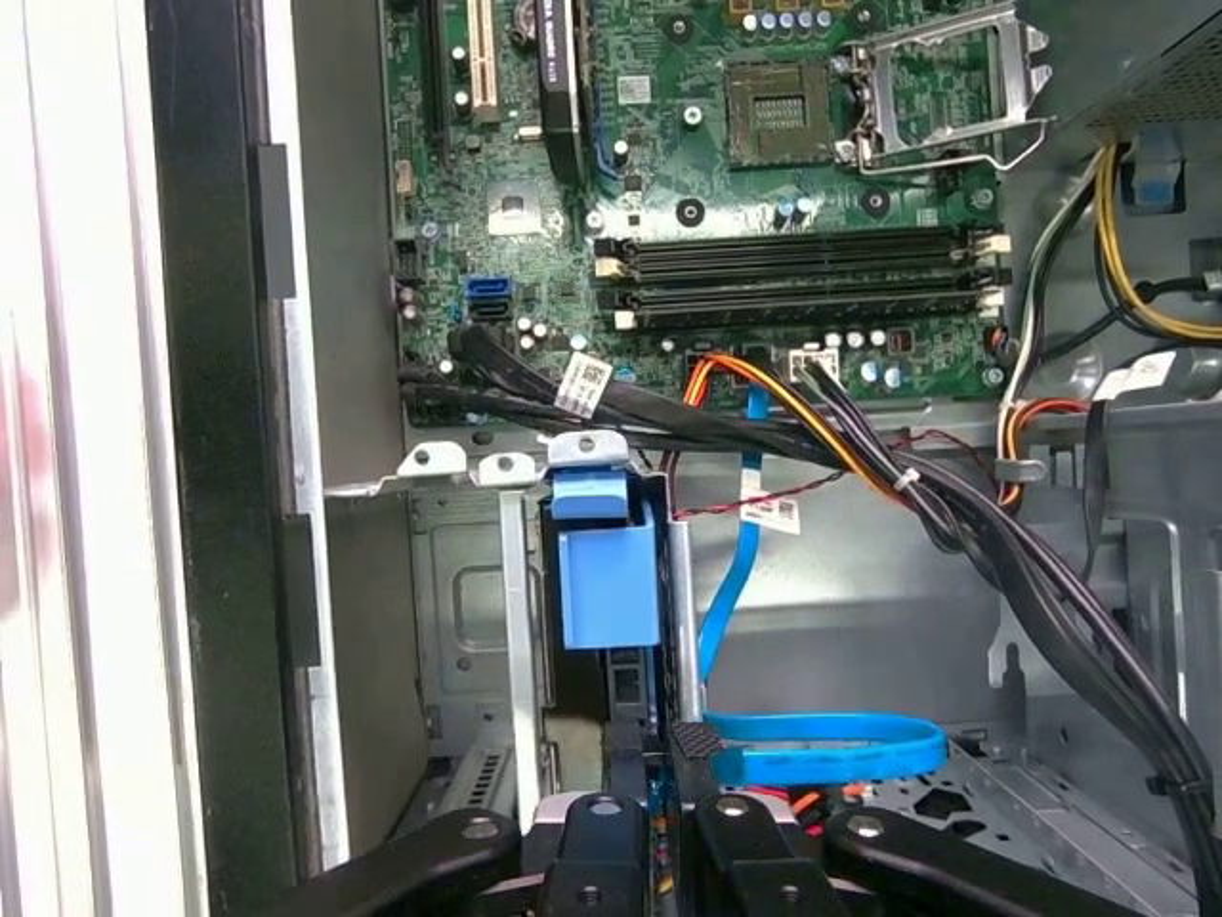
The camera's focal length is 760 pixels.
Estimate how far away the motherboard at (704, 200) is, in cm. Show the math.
Real size ≈ 24.1 cm
Edges: (394, 200), (997, 200)
Size in pixels = 997 − 394 = 603 px
Distance = focal length × real size / size in pixels = 760 × 24.1 / 603 = 30.4 cm
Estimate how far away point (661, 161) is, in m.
0.304
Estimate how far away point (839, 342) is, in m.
0.293
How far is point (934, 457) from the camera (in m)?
0.313
